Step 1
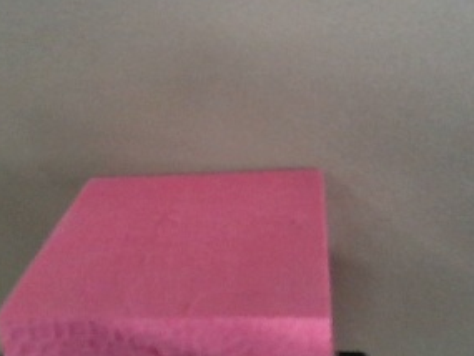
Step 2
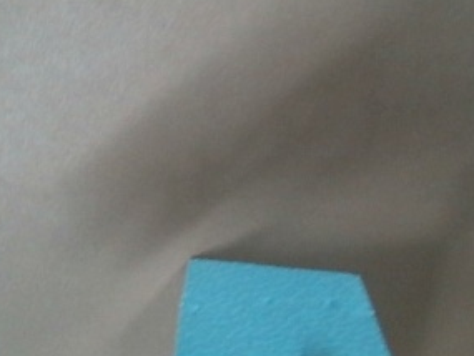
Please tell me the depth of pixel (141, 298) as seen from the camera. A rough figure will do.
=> 23 cm.
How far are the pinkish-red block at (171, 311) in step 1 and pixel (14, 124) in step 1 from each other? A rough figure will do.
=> 8 cm.
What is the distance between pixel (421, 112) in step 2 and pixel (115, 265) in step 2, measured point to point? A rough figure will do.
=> 11 cm.
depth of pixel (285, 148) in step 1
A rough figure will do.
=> 16 cm.
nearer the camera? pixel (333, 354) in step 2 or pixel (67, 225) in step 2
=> Pixel (333, 354) in step 2.
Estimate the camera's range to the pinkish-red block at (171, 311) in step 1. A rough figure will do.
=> 11 cm.
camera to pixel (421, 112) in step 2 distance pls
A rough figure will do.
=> 21 cm.
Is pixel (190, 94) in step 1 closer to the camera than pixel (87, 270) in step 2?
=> Yes.
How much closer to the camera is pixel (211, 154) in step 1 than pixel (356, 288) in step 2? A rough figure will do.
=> 6 cm.
